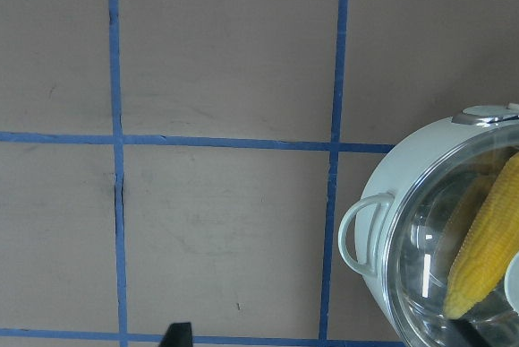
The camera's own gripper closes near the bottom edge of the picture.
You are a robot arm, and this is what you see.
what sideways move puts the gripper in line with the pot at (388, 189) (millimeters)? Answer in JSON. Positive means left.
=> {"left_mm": -80}
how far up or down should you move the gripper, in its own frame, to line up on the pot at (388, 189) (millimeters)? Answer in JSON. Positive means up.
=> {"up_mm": 29}
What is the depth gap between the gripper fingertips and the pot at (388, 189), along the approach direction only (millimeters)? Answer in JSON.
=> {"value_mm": 208}
